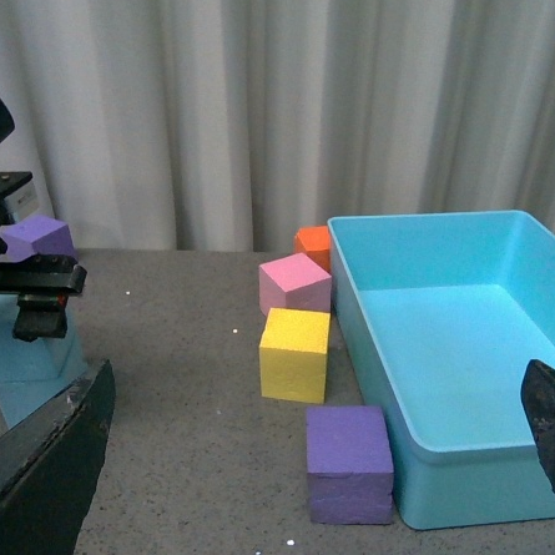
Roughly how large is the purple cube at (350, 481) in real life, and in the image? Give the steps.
True size ≈ 8.0 cm
Endpoints: (350, 407), (350, 523)
Size in the image = 523 − 407 = 116 px
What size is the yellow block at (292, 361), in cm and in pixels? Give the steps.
True size ≈ 8.3 cm
Endpoints: (290, 400), (296, 310)
Size in the image = √((296 − 290)² + (400 − 310)²) = 90 px
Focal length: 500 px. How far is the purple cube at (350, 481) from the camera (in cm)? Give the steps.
Depth = focal length × true size ÷ size in the image = 500 × 8.0 ÷ 116 = 34.5 cm
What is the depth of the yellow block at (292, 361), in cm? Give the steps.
Depth = focal length × true size ÷ size in the image = 500 × 8.3 ÷ 90 = 46.1 cm
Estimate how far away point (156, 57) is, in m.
0.602
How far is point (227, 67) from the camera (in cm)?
58.6
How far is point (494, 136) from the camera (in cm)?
64.0
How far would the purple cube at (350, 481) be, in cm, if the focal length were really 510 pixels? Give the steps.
Depth = focal length × true size ÷ size in the image = 510 × 8.0 ÷ 116 = 35.2 cm
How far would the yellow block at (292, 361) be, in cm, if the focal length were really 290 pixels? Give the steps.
Depth = focal length × true size ÷ size in the image = 290 × 8.3 ÷ 90 = 26.7 cm
